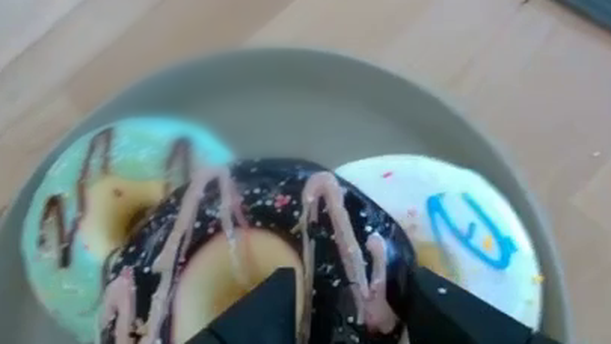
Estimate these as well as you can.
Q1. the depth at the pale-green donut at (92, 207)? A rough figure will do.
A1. approx. 6 inches

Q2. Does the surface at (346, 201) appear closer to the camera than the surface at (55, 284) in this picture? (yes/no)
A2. yes

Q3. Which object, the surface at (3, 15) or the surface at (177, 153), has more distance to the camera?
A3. the surface at (3, 15)

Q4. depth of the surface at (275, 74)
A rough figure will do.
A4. approx. 8 inches

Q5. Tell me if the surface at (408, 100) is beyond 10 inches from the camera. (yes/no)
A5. no

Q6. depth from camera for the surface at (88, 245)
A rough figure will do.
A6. approx. 6 inches

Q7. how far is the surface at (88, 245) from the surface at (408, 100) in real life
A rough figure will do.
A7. approx. 5 inches

